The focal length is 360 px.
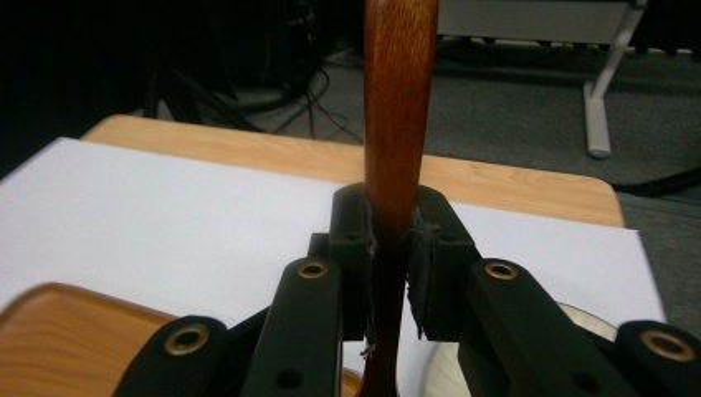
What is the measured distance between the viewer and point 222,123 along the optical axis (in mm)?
1657

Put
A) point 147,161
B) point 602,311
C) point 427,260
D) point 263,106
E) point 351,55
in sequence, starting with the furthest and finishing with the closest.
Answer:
point 351,55 → point 263,106 → point 147,161 → point 602,311 → point 427,260

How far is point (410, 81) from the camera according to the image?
0.230 ft

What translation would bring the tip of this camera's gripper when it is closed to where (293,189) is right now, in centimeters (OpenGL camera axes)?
(-7.9, 1.7, -33.9)

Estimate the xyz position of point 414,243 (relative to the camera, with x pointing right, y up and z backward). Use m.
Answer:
(0.015, -0.011, -0.086)

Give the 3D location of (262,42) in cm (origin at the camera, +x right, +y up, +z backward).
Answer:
(-37.0, 65.8, -151.1)

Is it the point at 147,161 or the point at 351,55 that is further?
the point at 351,55

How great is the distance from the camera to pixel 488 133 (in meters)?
1.502

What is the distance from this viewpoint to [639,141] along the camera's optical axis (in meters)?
1.397

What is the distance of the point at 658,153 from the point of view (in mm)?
1347

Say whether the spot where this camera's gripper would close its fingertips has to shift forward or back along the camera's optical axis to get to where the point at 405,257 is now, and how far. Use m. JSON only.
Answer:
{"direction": "back", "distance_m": 0.023}

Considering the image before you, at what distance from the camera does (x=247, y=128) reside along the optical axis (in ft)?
5.270

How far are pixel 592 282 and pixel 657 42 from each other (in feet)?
6.847

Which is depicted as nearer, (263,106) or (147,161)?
(147,161)

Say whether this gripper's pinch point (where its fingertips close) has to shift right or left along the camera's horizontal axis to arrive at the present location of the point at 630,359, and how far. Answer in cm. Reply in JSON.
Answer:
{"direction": "right", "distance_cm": 3.3}

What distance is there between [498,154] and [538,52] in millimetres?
928

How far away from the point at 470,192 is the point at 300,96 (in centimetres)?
150.4

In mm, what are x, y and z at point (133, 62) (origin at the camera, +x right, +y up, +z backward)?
(-821, 516, -1352)

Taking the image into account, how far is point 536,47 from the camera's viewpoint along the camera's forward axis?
197.8 centimetres

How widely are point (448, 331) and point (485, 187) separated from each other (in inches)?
16.08

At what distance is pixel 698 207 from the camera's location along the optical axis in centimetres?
115.2

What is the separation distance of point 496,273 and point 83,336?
402mm

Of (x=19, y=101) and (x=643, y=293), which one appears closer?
(x=643, y=293)

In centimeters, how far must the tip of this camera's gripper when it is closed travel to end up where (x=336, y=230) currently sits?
3.7

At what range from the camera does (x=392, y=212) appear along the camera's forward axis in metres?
0.083

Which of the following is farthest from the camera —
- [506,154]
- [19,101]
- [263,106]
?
[263,106]

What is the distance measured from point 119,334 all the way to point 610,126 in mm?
1773
